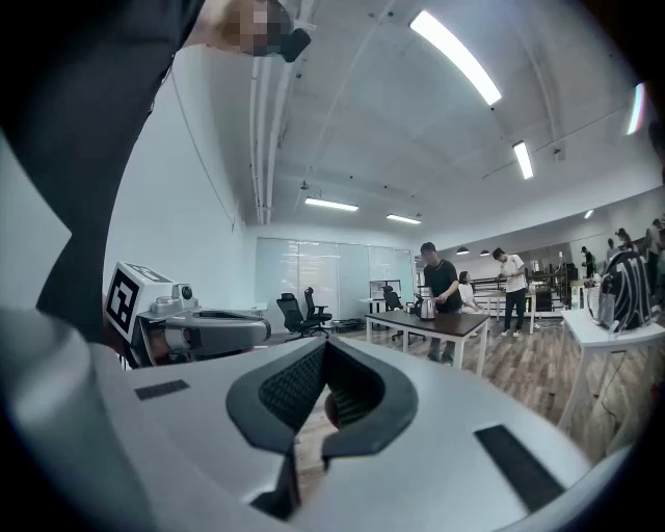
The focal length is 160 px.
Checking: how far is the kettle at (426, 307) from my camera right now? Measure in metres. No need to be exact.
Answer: 1.4 m.
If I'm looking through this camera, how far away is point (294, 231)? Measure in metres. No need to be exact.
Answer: 4.2 m.
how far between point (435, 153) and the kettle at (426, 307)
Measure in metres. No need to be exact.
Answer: 3.4 m.
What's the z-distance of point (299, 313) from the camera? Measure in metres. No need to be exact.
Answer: 3.2 m.
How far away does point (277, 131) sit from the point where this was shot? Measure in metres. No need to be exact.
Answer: 1.4 m.
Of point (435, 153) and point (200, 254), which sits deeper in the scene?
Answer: Point (435, 153).
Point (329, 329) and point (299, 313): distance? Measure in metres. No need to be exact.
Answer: 1.1 m.
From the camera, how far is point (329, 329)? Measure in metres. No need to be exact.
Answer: 3.9 m.
